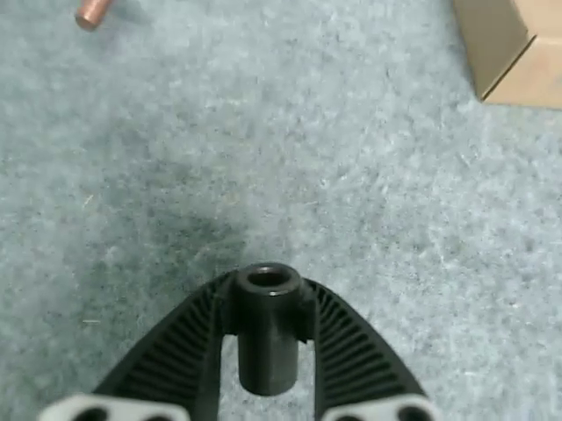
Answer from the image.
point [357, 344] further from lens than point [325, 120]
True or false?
false
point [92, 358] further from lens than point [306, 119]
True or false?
false
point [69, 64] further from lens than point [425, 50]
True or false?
false
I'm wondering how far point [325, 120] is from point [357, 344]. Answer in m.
about 0.167 m
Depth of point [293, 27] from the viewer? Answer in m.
about 0.270 m
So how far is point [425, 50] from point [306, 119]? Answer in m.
about 0.111 m
